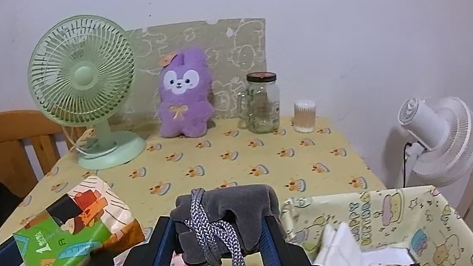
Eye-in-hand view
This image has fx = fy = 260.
Prompt: how wide would u say the purple plush is
In inches, please.
Response: roughly 5.0 inches

Prompt: Compare the depth of the green desk fan at (84, 88) and the grey drawstring pouch; which is closer to the camera?
Response: the grey drawstring pouch

Prompt: how far apart the white fan at (436, 138) and the cotton swab tub at (304, 117)
In inches, please.
Response: roughly 16.6 inches

